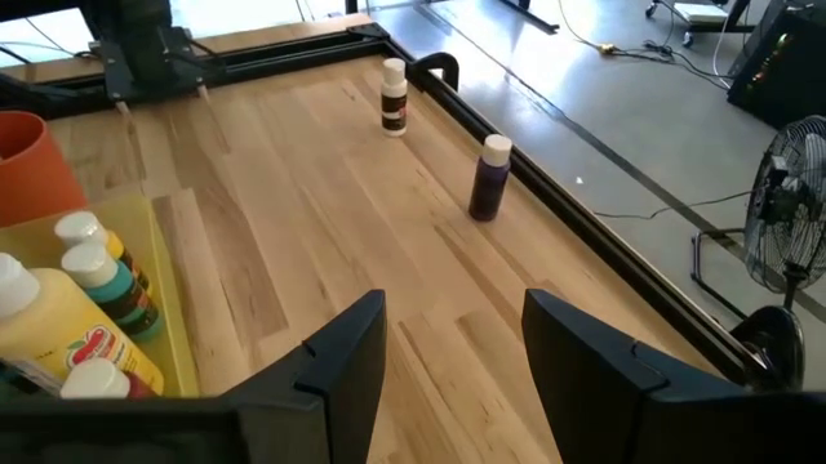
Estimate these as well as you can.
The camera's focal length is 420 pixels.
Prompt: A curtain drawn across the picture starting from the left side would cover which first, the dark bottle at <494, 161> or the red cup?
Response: The red cup.

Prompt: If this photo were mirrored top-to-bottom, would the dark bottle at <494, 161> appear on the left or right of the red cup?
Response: Right.

